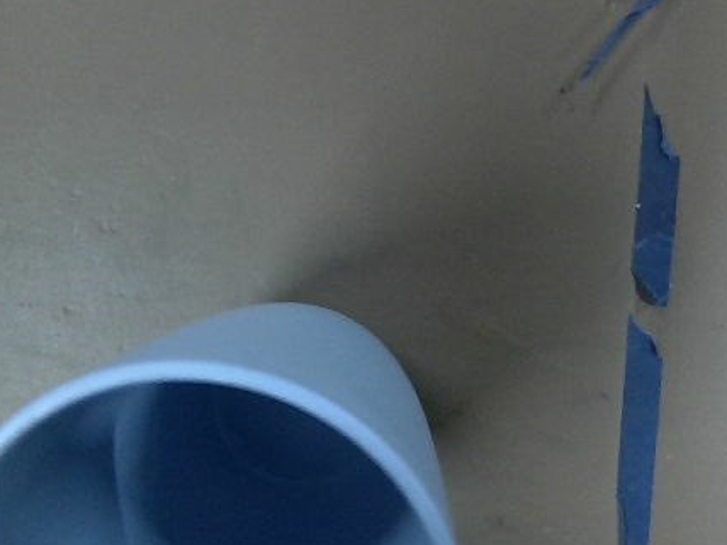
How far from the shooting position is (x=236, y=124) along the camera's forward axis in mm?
205

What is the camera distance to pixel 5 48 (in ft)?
0.681

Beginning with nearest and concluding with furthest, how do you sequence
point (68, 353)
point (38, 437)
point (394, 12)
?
1. point (38, 437)
2. point (394, 12)
3. point (68, 353)

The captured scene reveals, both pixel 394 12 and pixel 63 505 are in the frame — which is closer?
pixel 63 505

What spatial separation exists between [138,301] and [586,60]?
133 mm

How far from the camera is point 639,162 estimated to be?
198mm

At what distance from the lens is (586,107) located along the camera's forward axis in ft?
0.647

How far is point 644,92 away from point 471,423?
0.097 meters

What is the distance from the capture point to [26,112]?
8.26 inches

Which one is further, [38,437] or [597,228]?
[597,228]

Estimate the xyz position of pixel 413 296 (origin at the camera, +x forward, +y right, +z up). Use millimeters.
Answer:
(208, 13, -6)

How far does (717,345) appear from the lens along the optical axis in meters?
0.204

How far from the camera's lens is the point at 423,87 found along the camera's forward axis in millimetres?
200

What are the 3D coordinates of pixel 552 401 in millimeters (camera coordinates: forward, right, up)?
(210, 51, -35)

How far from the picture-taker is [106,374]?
0.121 m

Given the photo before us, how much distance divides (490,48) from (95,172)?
107 millimetres

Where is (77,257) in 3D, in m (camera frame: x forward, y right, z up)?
(0.215, -0.077, 0.004)

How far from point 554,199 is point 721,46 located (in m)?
0.054

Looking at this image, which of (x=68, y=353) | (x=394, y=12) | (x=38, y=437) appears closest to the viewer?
(x=38, y=437)

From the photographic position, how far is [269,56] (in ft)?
0.663

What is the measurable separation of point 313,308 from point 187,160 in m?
0.051

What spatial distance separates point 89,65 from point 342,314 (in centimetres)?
9.1

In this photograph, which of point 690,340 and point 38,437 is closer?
point 38,437
